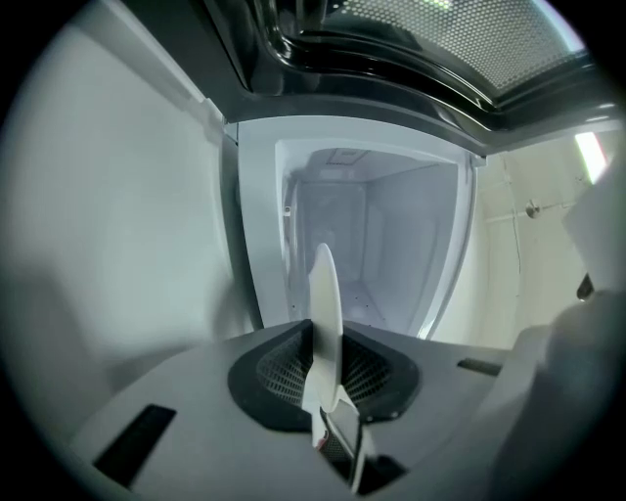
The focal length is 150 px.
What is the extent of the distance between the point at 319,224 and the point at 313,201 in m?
0.06

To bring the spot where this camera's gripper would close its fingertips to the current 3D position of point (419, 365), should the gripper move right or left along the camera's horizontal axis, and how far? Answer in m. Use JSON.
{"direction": "right", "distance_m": 0.037}

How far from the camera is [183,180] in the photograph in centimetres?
6.4

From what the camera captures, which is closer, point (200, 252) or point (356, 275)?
point (200, 252)

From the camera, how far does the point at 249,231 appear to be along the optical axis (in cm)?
11.4

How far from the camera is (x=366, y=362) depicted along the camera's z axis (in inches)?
2.66

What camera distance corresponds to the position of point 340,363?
0.09 m

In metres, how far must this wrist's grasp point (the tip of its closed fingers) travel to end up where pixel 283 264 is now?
0.06

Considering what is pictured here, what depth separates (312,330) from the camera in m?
0.10

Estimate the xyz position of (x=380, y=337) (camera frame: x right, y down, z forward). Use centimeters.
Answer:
(4.0, 5.2, 7.6)

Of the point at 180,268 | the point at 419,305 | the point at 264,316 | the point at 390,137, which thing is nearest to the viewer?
the point at 180,268

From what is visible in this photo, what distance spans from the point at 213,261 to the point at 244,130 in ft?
0.33

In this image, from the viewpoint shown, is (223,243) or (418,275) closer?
(223,243)

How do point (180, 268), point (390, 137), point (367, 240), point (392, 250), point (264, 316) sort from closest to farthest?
point (180, 268), point (390, 137), point (264, 316), point (392, 250), point (367, 240)

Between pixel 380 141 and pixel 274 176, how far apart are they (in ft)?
0.29

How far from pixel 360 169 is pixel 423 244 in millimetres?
194

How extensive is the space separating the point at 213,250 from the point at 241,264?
44 millimetres

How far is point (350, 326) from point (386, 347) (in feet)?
0.11

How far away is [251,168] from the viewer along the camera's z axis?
98 millimetres

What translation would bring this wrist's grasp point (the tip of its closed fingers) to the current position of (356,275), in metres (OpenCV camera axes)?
(0.113, 0.019, 0.302)

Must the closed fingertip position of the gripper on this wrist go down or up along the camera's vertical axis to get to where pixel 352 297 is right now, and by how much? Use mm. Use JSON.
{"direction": "down", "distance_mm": 64}

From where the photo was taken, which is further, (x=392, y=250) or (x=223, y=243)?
(x=392, y=250)

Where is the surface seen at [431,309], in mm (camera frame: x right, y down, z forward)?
(155, 79, 157)

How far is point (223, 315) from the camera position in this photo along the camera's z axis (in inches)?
4.07

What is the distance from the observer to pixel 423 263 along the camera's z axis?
175 mm

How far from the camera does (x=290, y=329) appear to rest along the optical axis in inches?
3.69

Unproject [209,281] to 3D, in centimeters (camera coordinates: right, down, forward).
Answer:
(-7.5, 2.2, 9.2)
